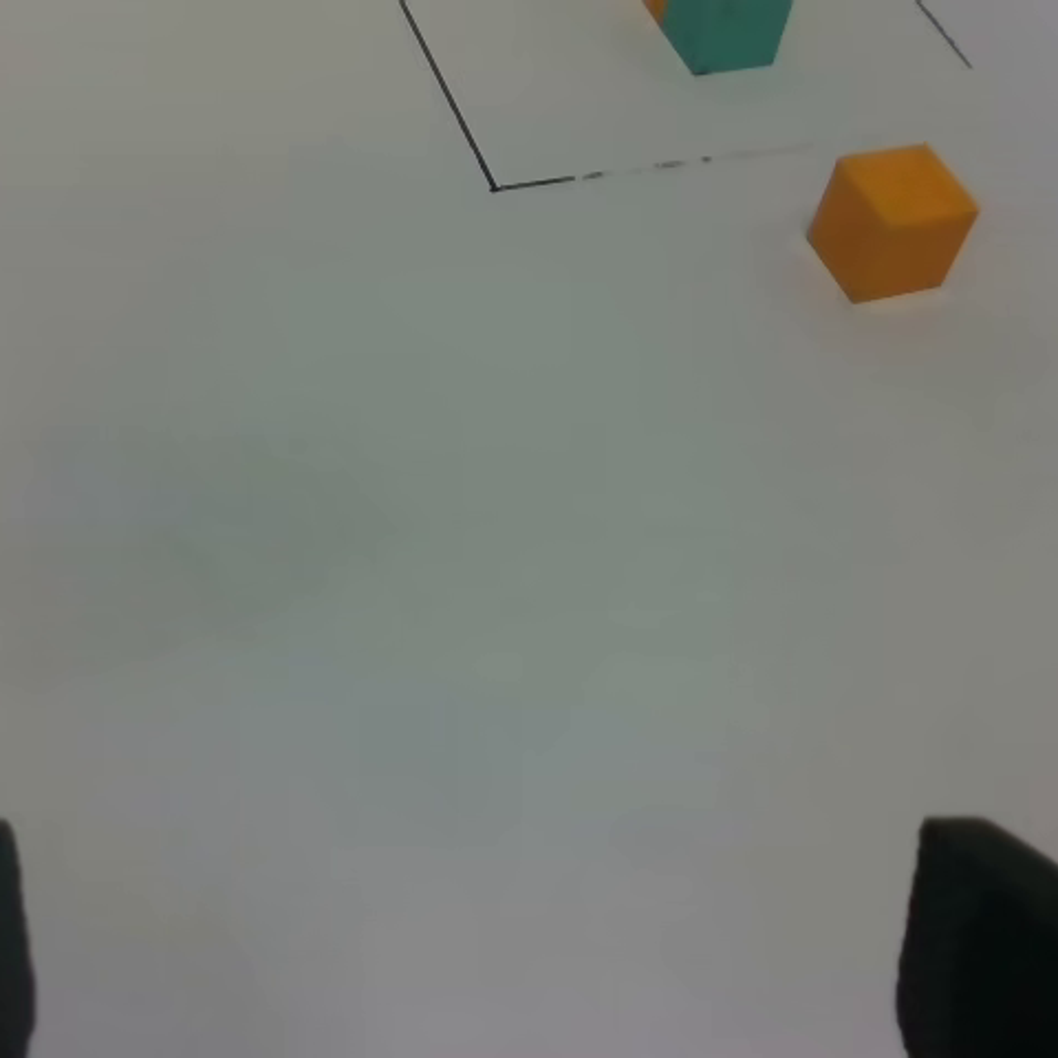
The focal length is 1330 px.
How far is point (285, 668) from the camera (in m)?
0.376
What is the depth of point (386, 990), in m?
0.320
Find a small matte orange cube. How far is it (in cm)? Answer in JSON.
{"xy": [893, 221], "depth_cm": 47.2}
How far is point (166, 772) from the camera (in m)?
0.352
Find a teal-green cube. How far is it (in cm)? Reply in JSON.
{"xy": [726, 38], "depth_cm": 57.3}
